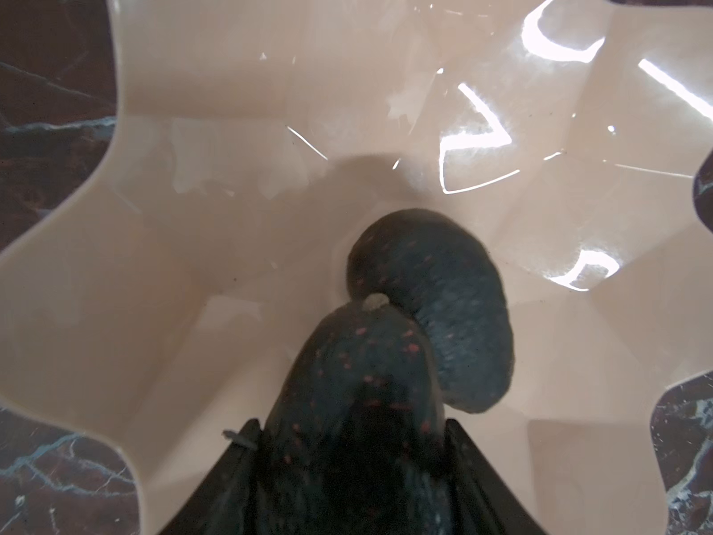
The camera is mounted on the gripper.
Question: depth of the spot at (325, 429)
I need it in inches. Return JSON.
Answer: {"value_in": 2.5}

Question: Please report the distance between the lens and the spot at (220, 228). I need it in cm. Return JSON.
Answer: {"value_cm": 10.9}

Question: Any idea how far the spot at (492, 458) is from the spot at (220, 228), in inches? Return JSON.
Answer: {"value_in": 6.3}

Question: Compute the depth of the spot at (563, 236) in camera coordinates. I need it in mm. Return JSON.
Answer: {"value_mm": 149}

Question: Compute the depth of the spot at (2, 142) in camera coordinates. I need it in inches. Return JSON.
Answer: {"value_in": 4.5}

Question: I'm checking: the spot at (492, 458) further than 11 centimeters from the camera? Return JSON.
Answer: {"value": true}

